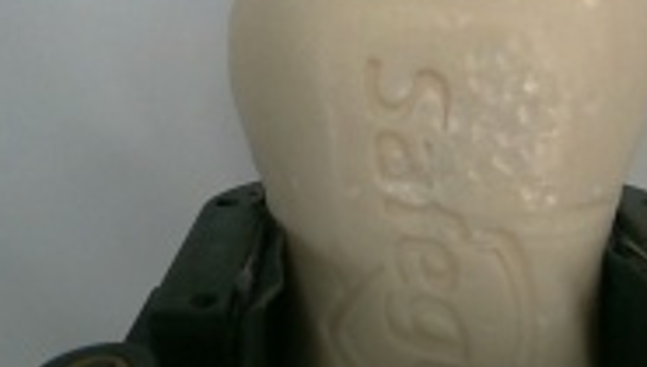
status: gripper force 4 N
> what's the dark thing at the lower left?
a black gripper jaw
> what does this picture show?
a cream-colored bar with raised or carved lettering sits between two dark gripper jaws against a plain grey background.
> farther from camera: point (428, 316) or point (47, 15)?
point (47, 15)
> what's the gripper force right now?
the gripper force is 4 N.
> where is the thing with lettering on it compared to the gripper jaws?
it's between the two dark gripper jaws.
> Along the viewing direction, how far away is point (120, 33)? Answer in mm.
about 148 mm
> Estimate depth: the cream soap bar at (452, 253). Answer in mm.
about 70 mm
